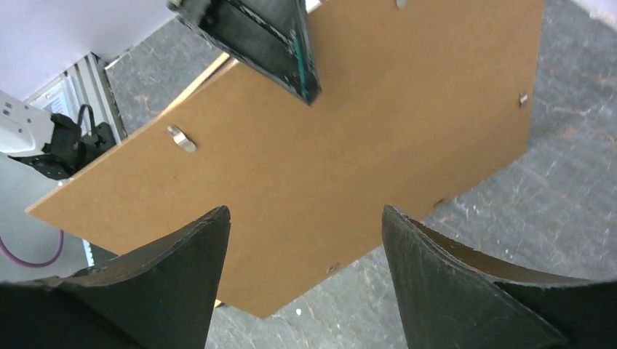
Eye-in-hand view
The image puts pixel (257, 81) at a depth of 200 mm.
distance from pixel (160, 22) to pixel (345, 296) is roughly 689 mm
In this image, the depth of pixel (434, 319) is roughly 88 mm.
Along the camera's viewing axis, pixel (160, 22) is 695 mm out.
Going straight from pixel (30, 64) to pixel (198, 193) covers 710 mm.
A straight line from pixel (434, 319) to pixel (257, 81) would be 165 mm long.
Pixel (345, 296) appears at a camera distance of 404 mm.
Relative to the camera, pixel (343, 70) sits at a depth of 219 mm.
